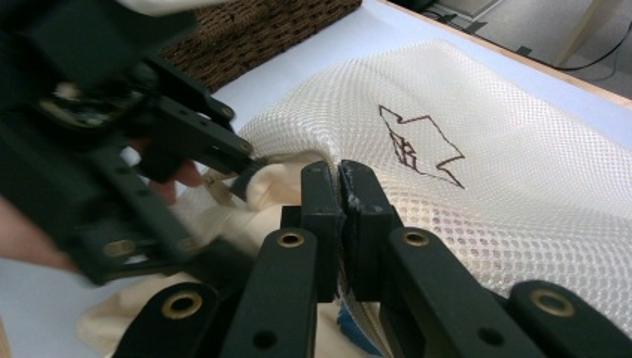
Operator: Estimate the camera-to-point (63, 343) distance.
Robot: 22.3 centimeters.
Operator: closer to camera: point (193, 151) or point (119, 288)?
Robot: Point (193, 151).
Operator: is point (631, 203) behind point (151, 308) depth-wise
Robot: Yes.
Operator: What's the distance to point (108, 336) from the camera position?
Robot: 20.4 centimeters.
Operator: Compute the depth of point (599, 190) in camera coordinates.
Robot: 24.3 centimeters.
